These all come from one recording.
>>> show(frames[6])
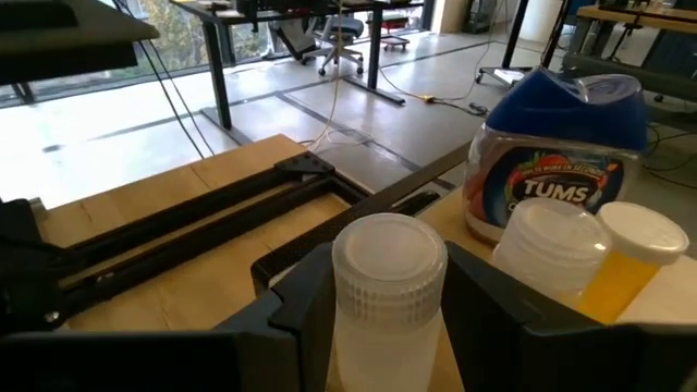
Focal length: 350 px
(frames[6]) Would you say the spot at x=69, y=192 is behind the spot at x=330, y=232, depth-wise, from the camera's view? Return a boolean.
True

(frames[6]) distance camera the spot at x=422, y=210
8.7 inches

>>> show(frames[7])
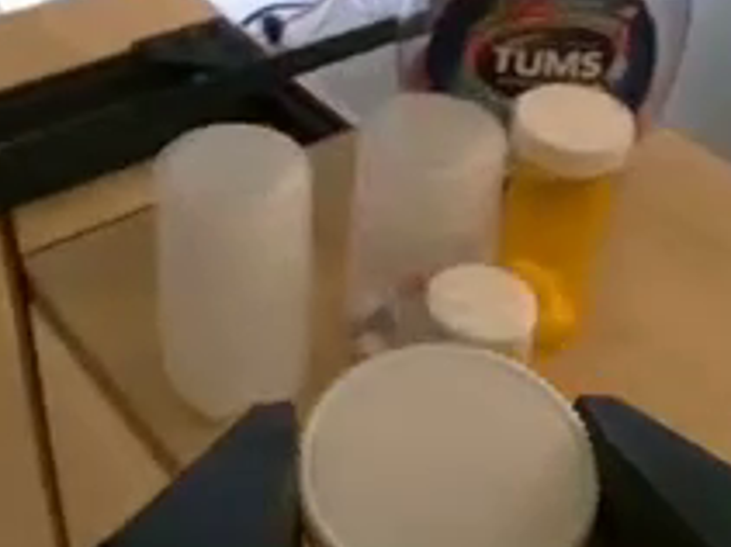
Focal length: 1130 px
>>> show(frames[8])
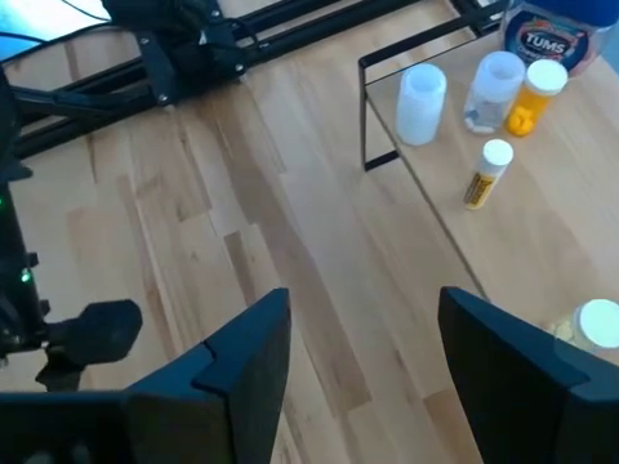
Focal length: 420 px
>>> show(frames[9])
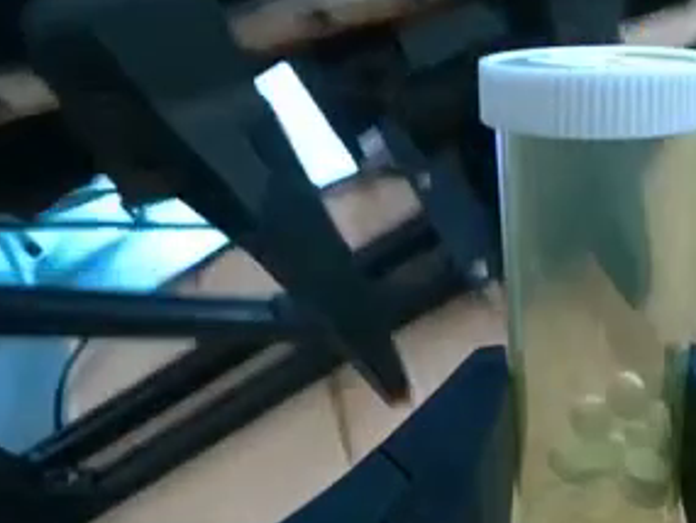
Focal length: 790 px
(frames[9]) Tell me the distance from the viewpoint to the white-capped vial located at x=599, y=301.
3.4 inches

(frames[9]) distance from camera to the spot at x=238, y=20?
5.7 inches

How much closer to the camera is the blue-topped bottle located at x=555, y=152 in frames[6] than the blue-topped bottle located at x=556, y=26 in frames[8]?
5.2 inches

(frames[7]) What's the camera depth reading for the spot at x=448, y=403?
4.0 inches

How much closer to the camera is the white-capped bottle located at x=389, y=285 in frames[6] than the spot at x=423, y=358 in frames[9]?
15.9 inches

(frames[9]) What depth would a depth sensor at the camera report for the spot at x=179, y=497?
20.4 inches

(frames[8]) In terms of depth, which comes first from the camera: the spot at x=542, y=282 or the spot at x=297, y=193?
The spot at x=542, y=282

